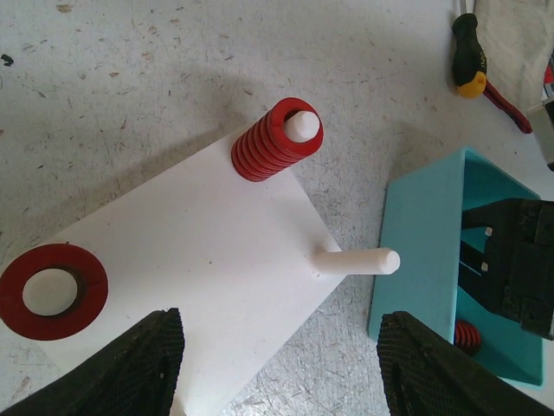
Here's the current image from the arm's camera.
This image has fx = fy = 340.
[request] If you measured from the camera, would point x=246, y=31 or point x=502, y=33 be closer?
Options: point x=502, y=33 | point x=246, y=31
[reply] point x=246, y=31
[request] Point x=173, y=368 — depth?
Options: 2.3 in | 3.6 in
[reply] 3.6 in
[request] For the log: distance between point x=368, y=152 and point x=173, y=368?
Options: 15.1 in | 9.2 in | 5.6 in
[reply] 9.2 in
[request] What depth does the camera see point x=160, y=142 at?
Options: 12.8 in | 7.7 in
[reply] 7.7 in
[request] Let me know the depth of point x=353, y=197.
Options: 3.4 in | 10.4 in | 18.5 in | 5.9 in
[reply] 10.4 in
[request] From this vantage point, how far off is point x=368, y=152?
Options: 11.1 in | 6.4 in | 19.0 in | 3.7 in
[reply] 11.1 in
[request] Tell me the distance between the camera and point x=141, y=58.
Options: 11.4 in | 7.7 in | 5.2 in
[reply] 7.7 in
